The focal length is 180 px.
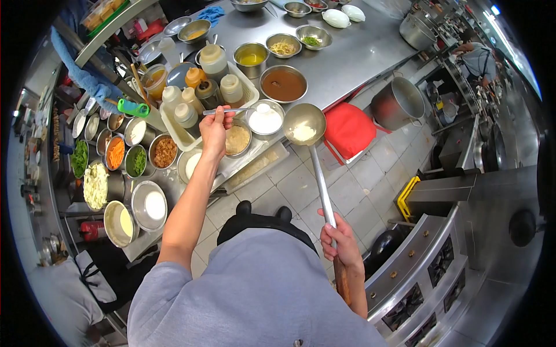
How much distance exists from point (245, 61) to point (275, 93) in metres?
0.24

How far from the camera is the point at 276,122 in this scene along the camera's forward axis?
574 millimetres

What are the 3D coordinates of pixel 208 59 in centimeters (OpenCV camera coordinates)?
(-19.4, -31.2, 37.7)

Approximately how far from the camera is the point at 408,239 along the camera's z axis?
0.93m

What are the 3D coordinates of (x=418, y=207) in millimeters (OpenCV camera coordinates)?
(1208, 285, 1194)

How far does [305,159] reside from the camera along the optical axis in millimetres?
1514

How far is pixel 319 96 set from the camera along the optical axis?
664mm

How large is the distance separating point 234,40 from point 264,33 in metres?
0.16

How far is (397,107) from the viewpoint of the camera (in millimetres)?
908

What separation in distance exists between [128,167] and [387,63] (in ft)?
4.46

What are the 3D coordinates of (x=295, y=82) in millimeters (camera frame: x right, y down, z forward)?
(58, -338, 585)

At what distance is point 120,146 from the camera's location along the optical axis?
0.48m

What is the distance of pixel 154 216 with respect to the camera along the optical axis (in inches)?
20.51

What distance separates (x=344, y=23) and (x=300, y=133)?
762mm

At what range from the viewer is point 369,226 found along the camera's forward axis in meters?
1.48

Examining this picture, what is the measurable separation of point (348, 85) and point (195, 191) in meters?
0.71

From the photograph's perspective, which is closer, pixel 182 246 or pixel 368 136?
pixel 182 246

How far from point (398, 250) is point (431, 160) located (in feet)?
4.58

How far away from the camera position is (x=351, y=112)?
3.656 ft

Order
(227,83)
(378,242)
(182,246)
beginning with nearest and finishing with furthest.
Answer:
1. (182,246)
2. (227,83)
3. (378,242)

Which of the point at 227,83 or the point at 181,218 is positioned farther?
the point at 227,83

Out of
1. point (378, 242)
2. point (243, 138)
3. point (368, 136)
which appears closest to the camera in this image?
point (243, 138)

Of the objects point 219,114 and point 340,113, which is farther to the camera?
point 340,113
